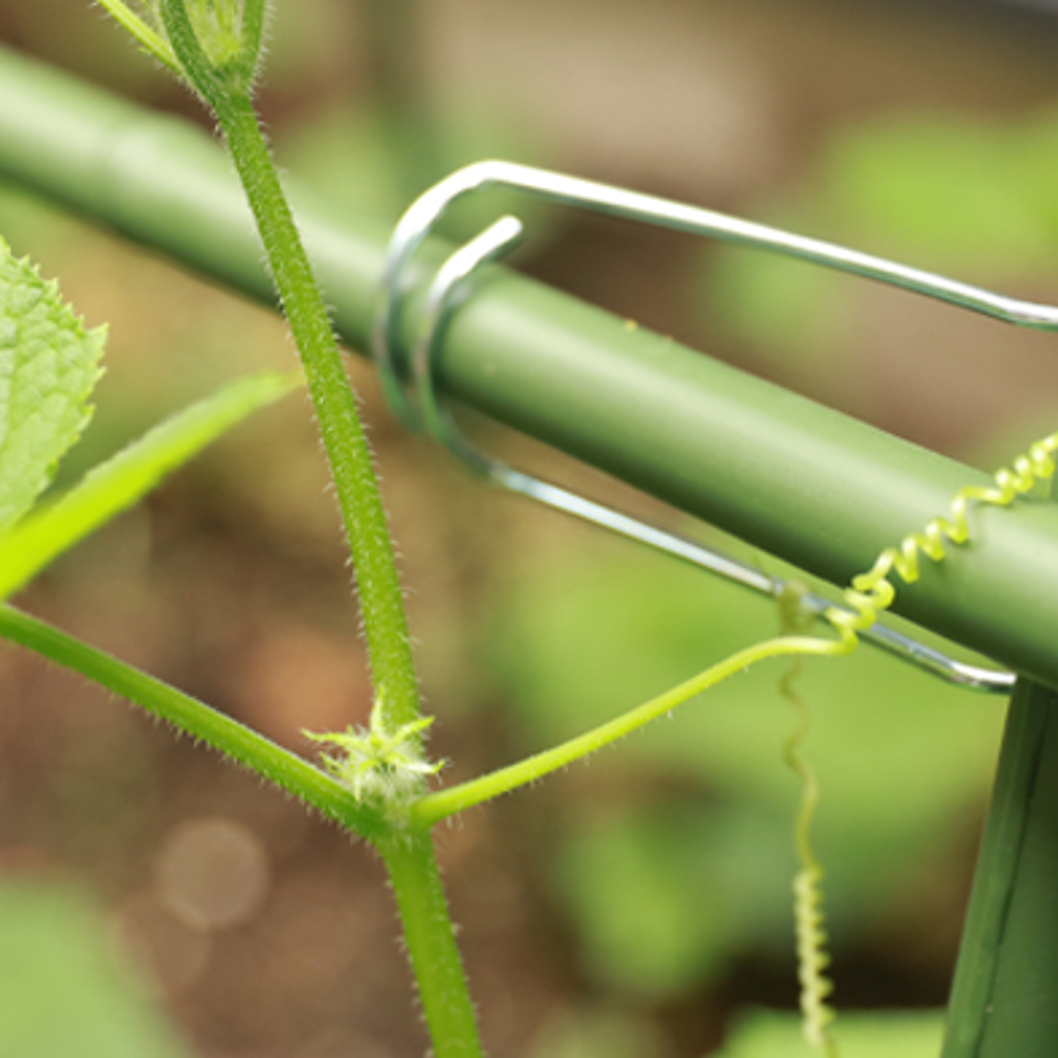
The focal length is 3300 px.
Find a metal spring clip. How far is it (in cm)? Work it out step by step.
Pixel: (679, 216)
Edge pixels: (389, 254), (1013, 674)
Span in the image = sqrt((1013 - 389)^2 + (674 - 254)^2) = 752 px
Actual span: about 5.5 cm
Depth = focal length * actual span / span in the image = 3300 * 5.5 / 752 = 24.1 cm
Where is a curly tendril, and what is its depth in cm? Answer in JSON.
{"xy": [822, 1043], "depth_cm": 25.0}
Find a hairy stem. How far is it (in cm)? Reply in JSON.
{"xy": [319, 370], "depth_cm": 20.9}
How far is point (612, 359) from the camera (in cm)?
22.9
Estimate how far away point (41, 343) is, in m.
0.21
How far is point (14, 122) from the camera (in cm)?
28.0
